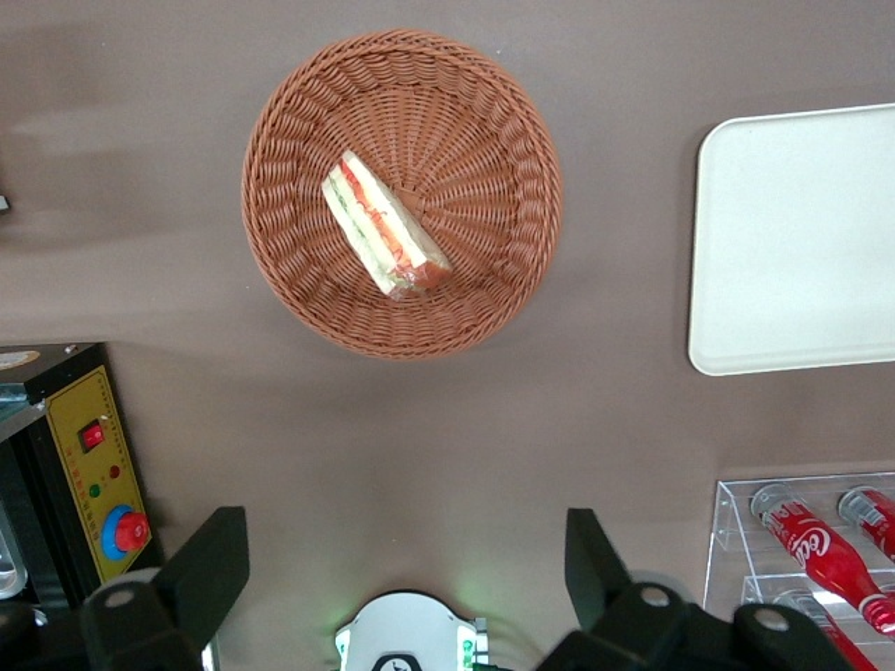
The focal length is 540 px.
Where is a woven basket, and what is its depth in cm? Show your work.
Position in the image: (280, 139)
Edge pixels: (401, 30), (401, 358)
Size in the image = 358 − 30 = 328 px
Real size ≈ 29.0 cm
Distance = focal length × real size ÷ size in the image = 540 × 29.0 ÷ 328 = 47.7 cm
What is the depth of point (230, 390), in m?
0.616
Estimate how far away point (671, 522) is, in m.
0.673
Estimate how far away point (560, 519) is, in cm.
67.2
